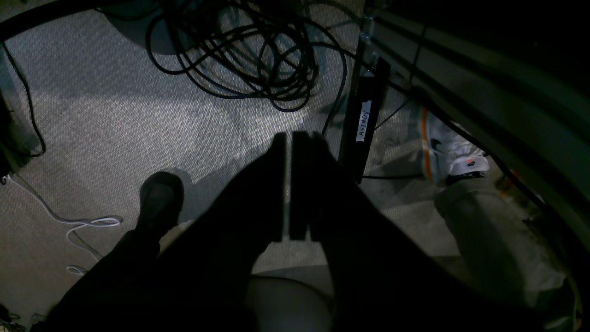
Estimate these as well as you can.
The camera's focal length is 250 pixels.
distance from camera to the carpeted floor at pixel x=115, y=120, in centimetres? 69.9
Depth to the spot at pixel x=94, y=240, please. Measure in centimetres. 99.6
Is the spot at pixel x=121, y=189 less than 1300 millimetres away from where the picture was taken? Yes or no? Yes.
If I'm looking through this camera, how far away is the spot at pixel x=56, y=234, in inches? 38.6
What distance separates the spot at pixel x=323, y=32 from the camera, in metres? 0.564
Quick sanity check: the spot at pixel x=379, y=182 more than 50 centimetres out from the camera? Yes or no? Yes.
